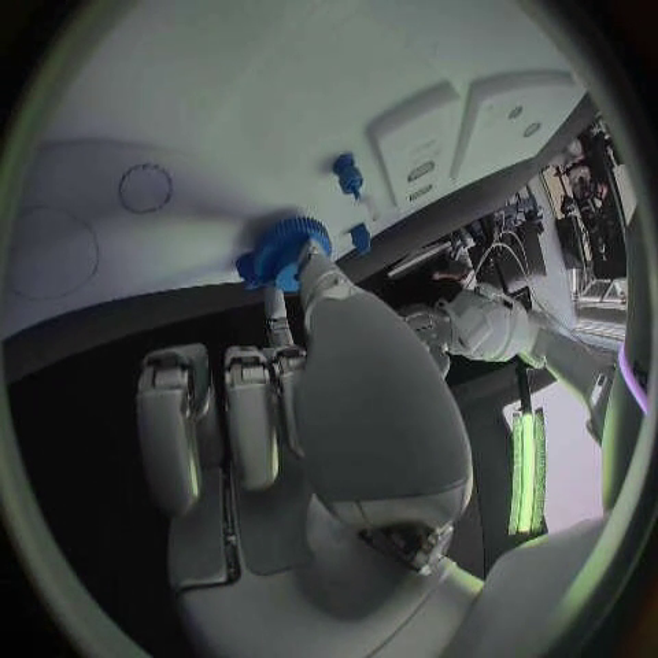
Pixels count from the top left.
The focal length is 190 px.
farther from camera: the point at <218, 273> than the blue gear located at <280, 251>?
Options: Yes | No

Yes

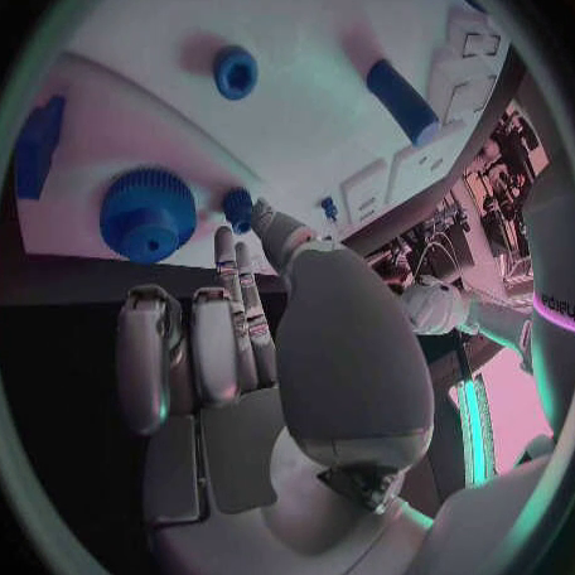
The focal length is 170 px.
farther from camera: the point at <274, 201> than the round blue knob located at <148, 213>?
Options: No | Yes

Yes

